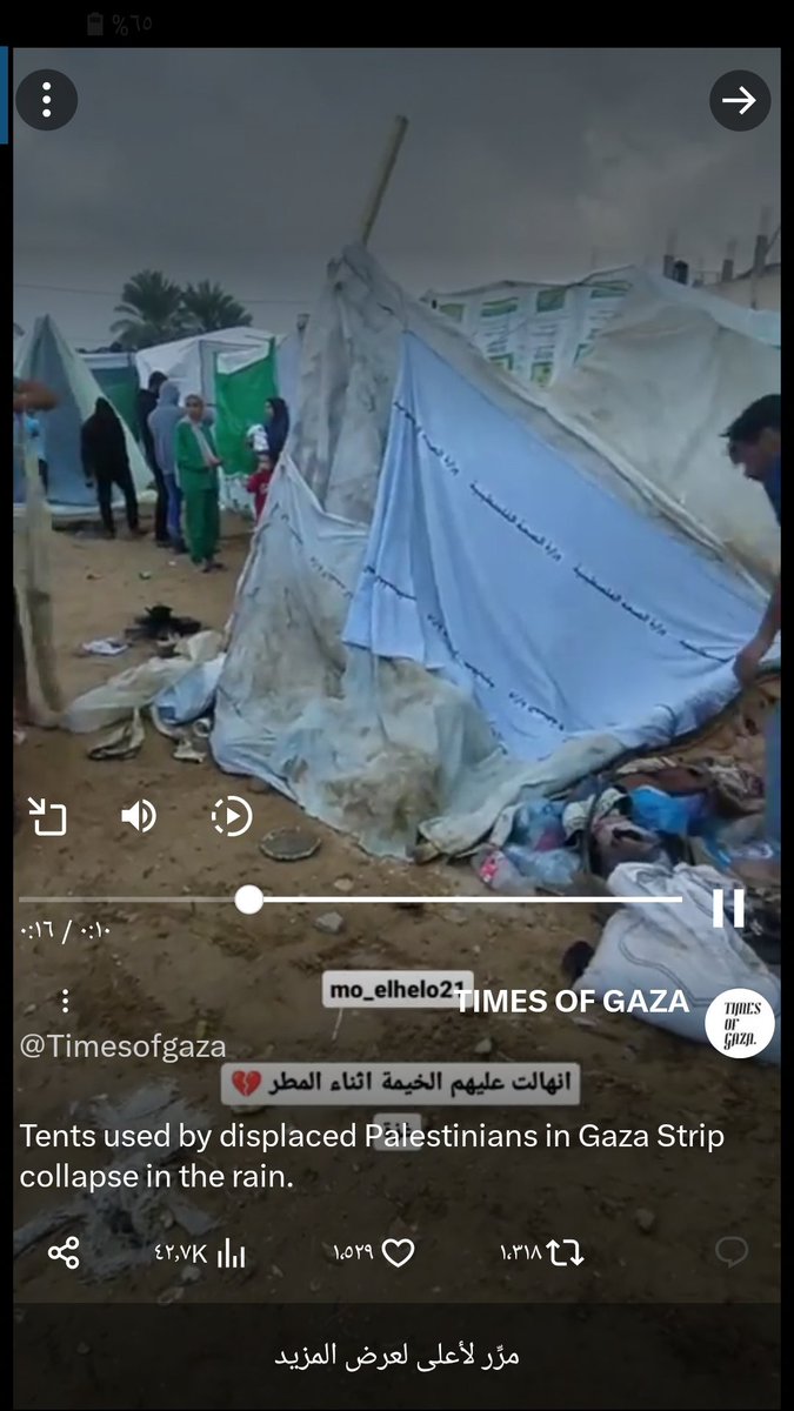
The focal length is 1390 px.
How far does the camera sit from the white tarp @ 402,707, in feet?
16.2 ft
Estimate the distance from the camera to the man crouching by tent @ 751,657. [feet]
15.3 ft
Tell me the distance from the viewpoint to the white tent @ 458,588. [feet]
15.9 ft
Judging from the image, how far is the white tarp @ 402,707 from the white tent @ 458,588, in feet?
1.5 ft
